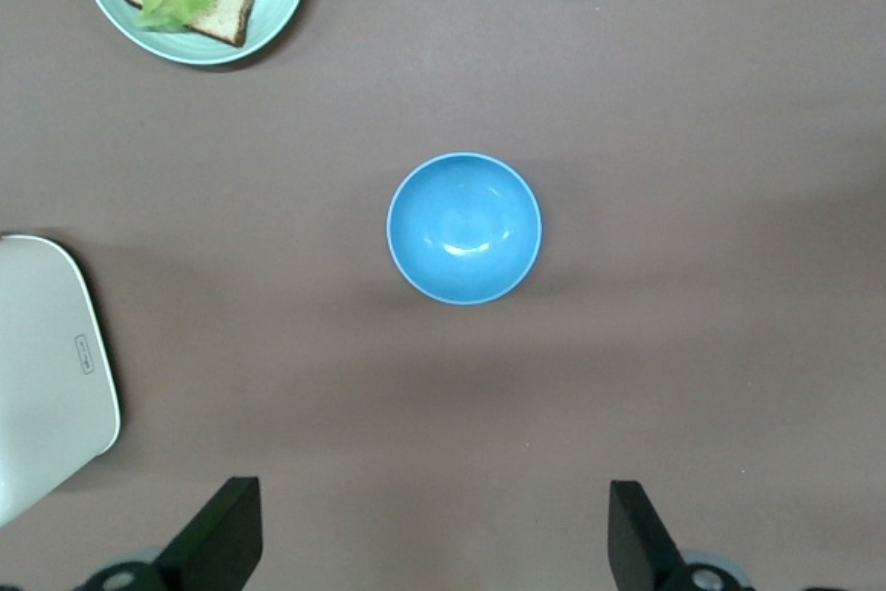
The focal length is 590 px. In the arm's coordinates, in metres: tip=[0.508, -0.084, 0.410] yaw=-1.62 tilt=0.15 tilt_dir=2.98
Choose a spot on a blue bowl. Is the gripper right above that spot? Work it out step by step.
Blue bowl: at (465, 218)
Spot straight below the gripper: (470, 237)
Offset right in the picture ~ -0.005 m
Offset up in the picture ~ 0.018 m
Picture right, in the arm's axes = (cos(yaw), sin(yaw)) = (cos(-1.62), sin(-1.62)) = (-0.049, -0.999)
Picture up, in the arm's axes = (-sin(yaw), cos(yaw)) = (0.999, -0.049)
Move = offset right * picture right + offset up * picture up = -0.005 * (-0.049, -0.999) + 0.018 * (0.999, -0.049) = (0.018, 0.004) m
Target = tip + move = (0.508, -0.084) + (0.018, 0.004) = (0.526, -0.080) m
Distance to move = sqrt(0.018**2 + 0.004**2) = 0.018 m
Lined up (within 0.02 m)? 0.018 < 0.02, so yes
